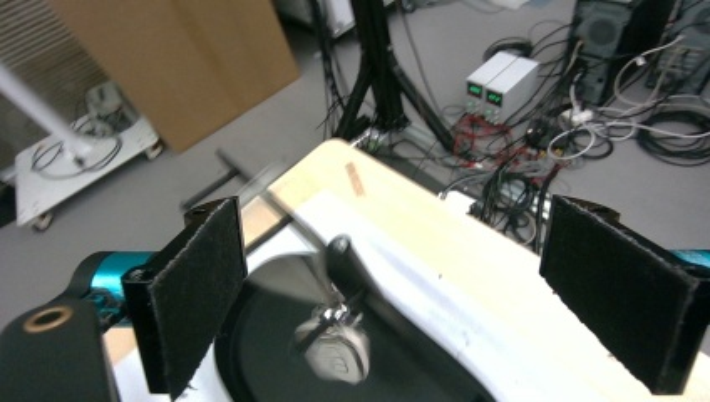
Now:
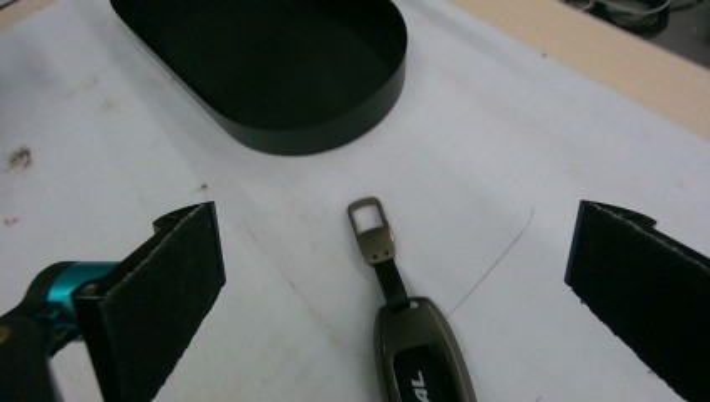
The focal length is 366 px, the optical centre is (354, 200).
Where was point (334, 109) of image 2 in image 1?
out of view
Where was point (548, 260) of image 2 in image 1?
out of view
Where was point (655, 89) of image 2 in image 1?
out of view
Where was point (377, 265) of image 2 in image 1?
out of view
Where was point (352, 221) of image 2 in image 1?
out of view
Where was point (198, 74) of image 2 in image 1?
out of view
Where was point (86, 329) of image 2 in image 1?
on the gripper
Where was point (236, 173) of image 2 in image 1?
out of view
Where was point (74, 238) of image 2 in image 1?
out of view
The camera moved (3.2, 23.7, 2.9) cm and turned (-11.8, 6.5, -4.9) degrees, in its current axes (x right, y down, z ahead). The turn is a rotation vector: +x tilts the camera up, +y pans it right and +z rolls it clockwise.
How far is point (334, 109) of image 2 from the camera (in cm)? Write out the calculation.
In image 1: out of view, so can't triangulate
Depth ~ 25.9 cm
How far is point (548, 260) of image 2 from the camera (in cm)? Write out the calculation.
In image 1: out of view, so can't triangulate
Depth ~ 19.9 cm
